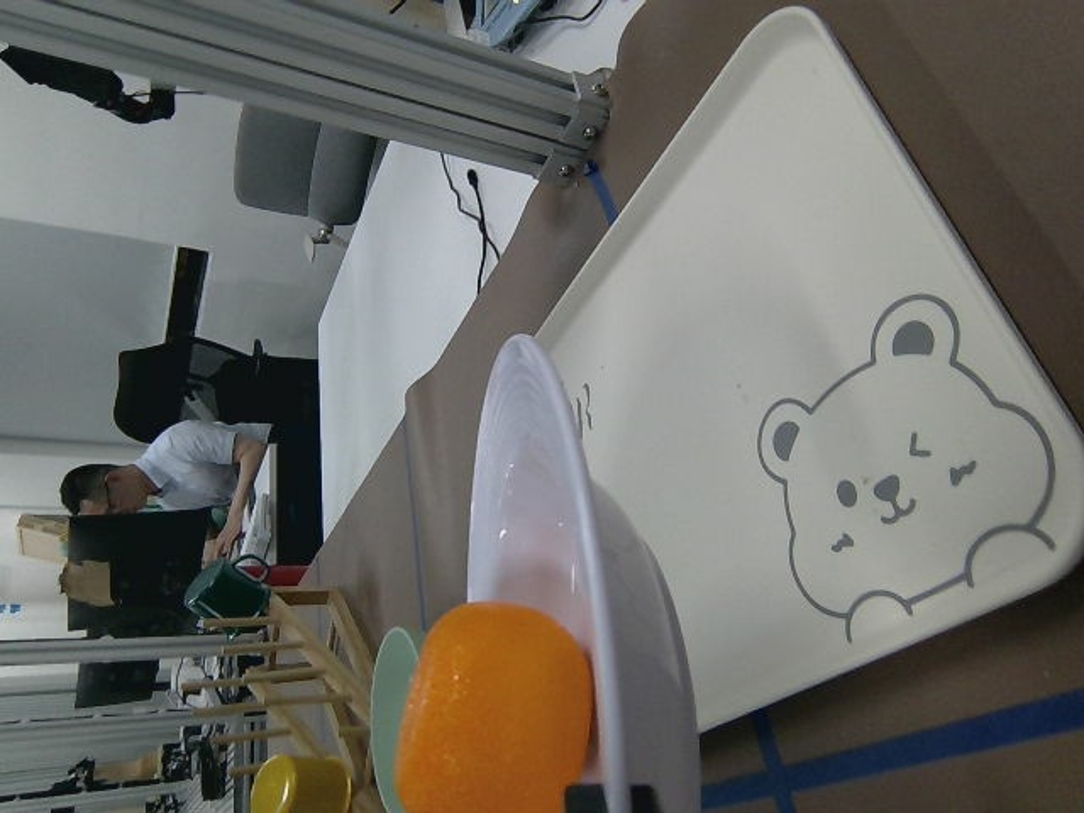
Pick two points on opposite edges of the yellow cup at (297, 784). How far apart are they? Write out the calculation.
Physical size ≈ 9.0 cm
Opposite edges: (254, 784), (349, 784)
Size in pixels = 349 - 254 = 95 px
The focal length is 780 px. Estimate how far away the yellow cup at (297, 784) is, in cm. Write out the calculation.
Distance from the camera = focal length · physical size / size in pixels = 780 · 9.0 / 95 = 73.9 cm
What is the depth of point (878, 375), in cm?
30.0
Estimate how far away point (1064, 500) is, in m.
0.235
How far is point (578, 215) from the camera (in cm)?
52.0
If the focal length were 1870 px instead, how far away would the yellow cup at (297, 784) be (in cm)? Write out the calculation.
Distance from the camera = focal length · physical size / size in pixels = 1870 · 9.0 / 95 = 177.2 cm
